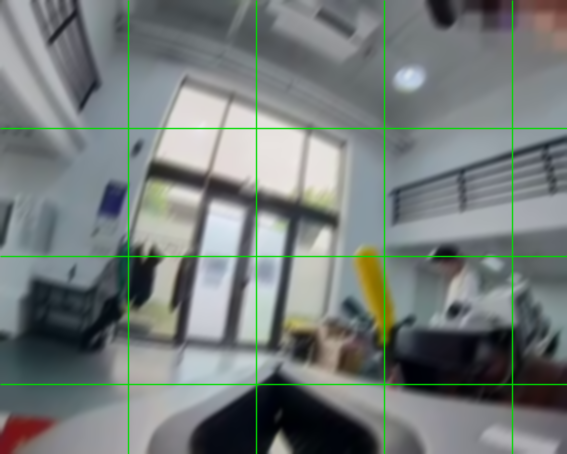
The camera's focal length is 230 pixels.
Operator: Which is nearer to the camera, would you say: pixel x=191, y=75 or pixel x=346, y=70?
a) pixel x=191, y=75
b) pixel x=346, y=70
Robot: a) pixel x=191, y=75
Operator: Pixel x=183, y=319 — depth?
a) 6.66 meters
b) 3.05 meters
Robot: b) 3.05 meters
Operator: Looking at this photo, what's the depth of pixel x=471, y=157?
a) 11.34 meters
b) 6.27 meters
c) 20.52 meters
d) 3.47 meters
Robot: d) 3.47 meters
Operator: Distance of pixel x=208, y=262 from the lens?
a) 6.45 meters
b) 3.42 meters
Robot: b) 3.42 meters
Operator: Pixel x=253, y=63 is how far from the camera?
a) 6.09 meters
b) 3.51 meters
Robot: b) 3.51 meters
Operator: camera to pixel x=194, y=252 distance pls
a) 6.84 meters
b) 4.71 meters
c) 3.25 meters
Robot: c) 3.25 meters
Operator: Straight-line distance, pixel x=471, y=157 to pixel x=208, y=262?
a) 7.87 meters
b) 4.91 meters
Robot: b) 4.91 meters
